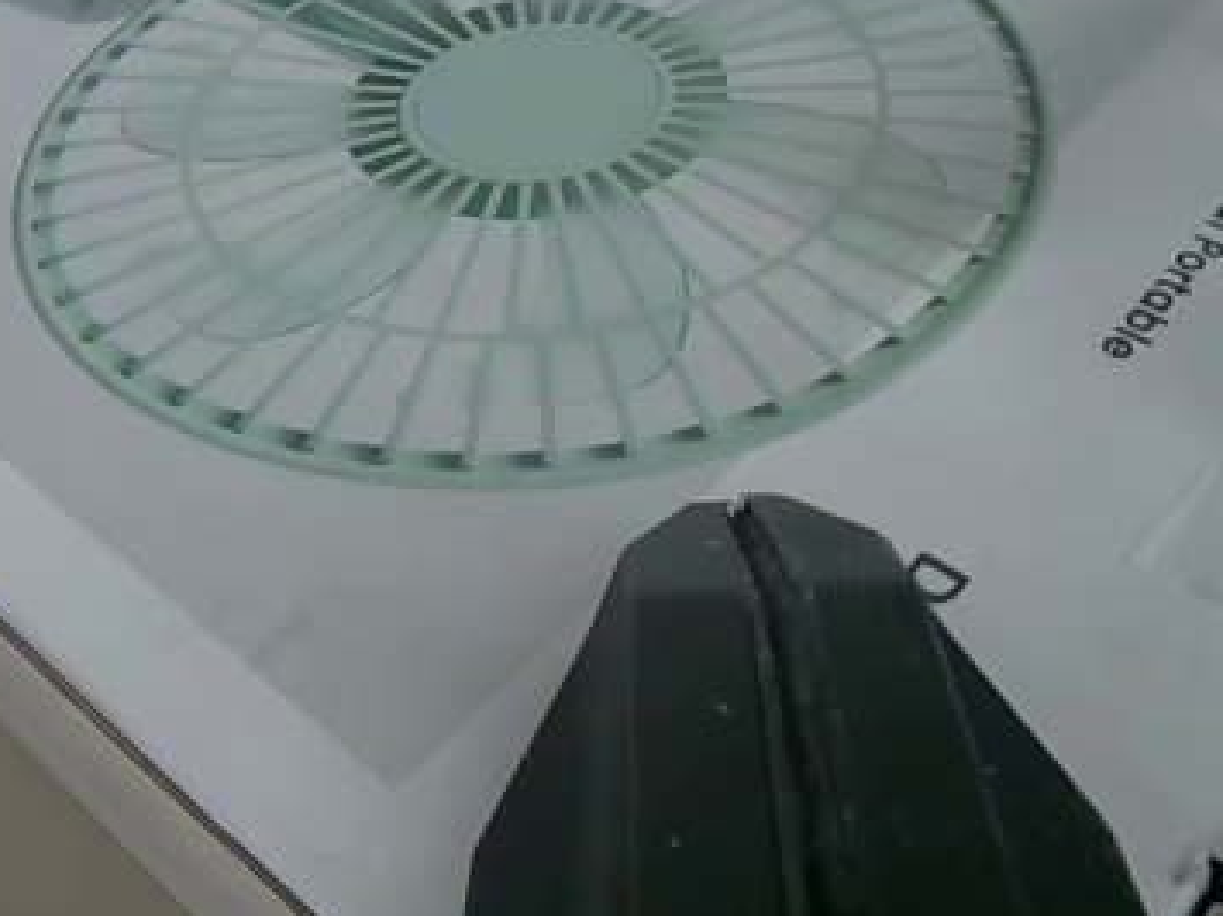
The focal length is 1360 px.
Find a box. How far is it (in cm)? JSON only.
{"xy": [232, 211], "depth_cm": 14.7}
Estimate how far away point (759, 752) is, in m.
0.068
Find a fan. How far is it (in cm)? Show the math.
Position in the image: (577, 177)
Endpoints: (22, 179), (1035, 179)
Size in the image = 1035 - 22 = 1013 px
Real size ≈ 11.2 cm
Depth = focal length × real size / size in the image = 1360 × 11.2 / 1013 = 15.0 cm
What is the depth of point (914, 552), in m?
0.114
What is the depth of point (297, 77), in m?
0.164
